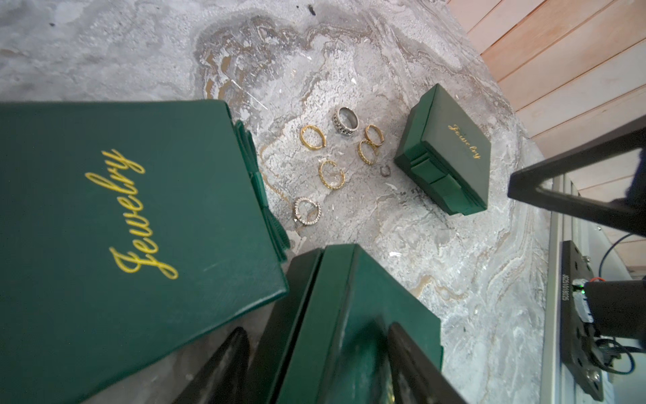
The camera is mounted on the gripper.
For this photo, is point (x=401, y=65) or point (x=88, y=243) closer to the camera?
=> Point (x=88, y=243).
Measure point (x=226, y=121) to point (x=77, y=16), straight line.
=> Around 9.9 cm.
Camera distance of point (x=226, y=121)?
=> Around 9.7 cm.
Which is more close to camera, point (x=207, y=344) or point (x=538, y=271)?
=> Point (x=207, y=344).
What's the camera depth reading for point (x=77, y=16)?
=> Around 11.3 cm.
Measure the straight-line distance from point (x=207, y=344) to point (x=506, y=47).
=> Around 63.8 cm.
